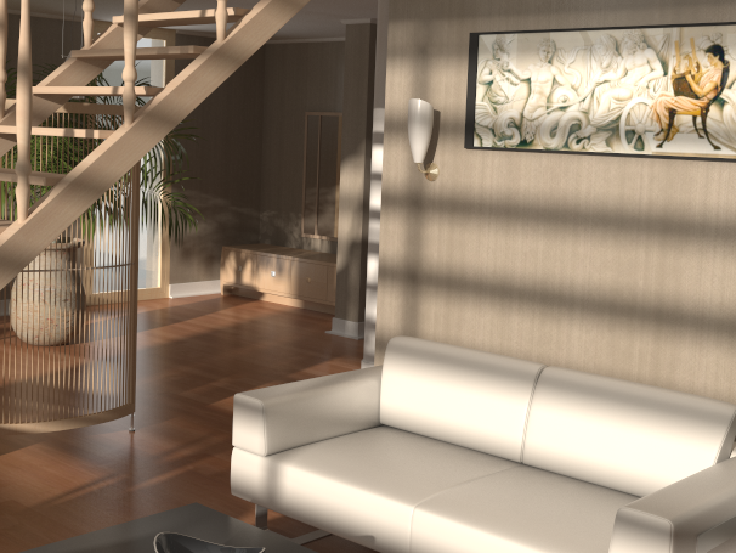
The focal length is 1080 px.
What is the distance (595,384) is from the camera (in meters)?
3.75

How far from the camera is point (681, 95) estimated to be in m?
3.90

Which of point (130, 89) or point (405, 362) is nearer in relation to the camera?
point (130, 89)

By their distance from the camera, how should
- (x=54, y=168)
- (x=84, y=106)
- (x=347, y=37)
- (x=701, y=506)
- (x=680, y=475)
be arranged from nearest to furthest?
1. (x=701, y=506)
2. (x=680, y=475)
3. (x=84, y=106)
4. (x=54, y=168)
5. (x=347, y=37)

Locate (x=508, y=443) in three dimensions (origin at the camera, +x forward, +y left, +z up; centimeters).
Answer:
(393, -51, -60)

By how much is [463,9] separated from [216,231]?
5.90 meters

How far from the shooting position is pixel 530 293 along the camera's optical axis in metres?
4.42

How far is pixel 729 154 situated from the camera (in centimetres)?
379

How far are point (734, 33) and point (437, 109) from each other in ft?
4.46

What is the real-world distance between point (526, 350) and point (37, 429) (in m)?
2.31

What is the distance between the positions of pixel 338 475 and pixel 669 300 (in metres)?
1.39

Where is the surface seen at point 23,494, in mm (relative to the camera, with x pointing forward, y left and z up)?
(4538, 1434, -903)

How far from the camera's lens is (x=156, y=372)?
683cm

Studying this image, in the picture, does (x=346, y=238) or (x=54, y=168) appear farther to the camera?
(x=346, y=238)

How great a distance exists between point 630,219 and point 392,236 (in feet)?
3.96

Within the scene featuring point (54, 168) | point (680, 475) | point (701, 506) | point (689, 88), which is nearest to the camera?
point (701, 506)

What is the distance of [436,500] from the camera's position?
11.5 feet

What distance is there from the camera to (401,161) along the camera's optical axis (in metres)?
4.84

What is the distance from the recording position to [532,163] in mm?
4366

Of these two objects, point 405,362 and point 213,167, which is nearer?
point 405,362

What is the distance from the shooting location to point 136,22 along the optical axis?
12.7 feet

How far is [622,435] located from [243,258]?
21.5 feet

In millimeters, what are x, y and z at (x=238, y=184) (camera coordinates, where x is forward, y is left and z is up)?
(10240, 1233, 882)
